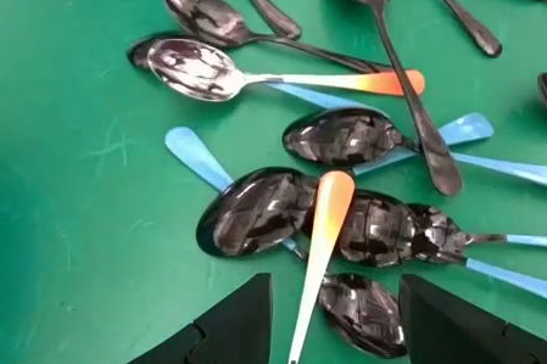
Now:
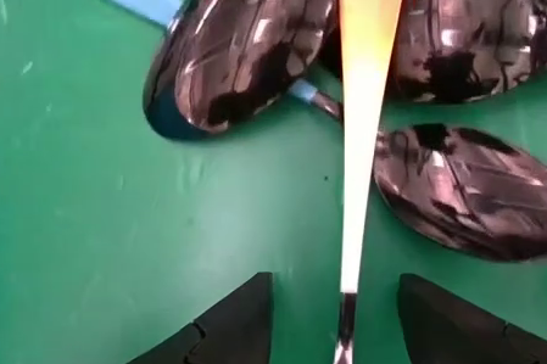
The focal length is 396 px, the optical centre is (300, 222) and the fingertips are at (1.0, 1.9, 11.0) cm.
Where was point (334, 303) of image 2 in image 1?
out of view
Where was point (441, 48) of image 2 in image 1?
[368, 234]
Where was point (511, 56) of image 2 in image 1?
[402, 246]
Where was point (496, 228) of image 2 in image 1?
[366, 331]
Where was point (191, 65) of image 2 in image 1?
[229, 213]
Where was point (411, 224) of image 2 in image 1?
[333, 328]
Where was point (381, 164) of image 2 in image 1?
[323, 292]
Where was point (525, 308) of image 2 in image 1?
out of view
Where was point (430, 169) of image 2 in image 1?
[347, 299]
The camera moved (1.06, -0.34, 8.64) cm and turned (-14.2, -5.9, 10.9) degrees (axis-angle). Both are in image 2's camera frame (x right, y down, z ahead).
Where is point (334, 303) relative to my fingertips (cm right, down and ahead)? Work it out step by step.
Match in image 1: out of view, so can't triangulate
Depth ≈ 10.8 cm
Right of the camera = (x - centre x) · depth / focal length = (334 - 300) · 10.8 / 396 = 0.9 cm
Down from the camera = (y - centre y) · depth / focal length = (303 - 222) · 10.8 / 396 = 2.2 cm
Offset = (right, down, depth) - fingertips = (0.9, 2.2, 10.8) - (1.0, 1.9, 11.0) = (-0.1, 0.3, -0.2) cm
If I closed now, would that point be between the fingertips? yes
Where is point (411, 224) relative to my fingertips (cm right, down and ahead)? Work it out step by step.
Match in image 1: (333, 328)
Lens distortion: small
With the camera's turn undone = (333, 328) rotated by (14.2, 5.9, -10.9) degrees = (383, 217)
Parallax in x = 383 - 411 = -28 px
Pixels from centre = 383 - 300 = 83 px
Depth = (focal length · move right - pixels from centre · move ahead) / parallax = (396 · 1.06 - 83 · 8.64) / (-28) = (419.76 - 717.12) / (-28) = -297.36 / (-28) = 10.6 cm
Right of the camera = (x - centre x) · depth / focal length = (411 - 300) · 10.6 / 396 = 3.0 cm
Down from the camera = (y - centre y) · depth / focal length = (224 - 222) · 10.6 / 396 = 0.1 cm
Offset = (right, down, depth) - fingertips = (3.0, 0.1, 10.6) - (1.0, 1.9, 11.0) = (2.0, -1.8, -0.4) cm
If I closed now, would that point be between the fingertips? no
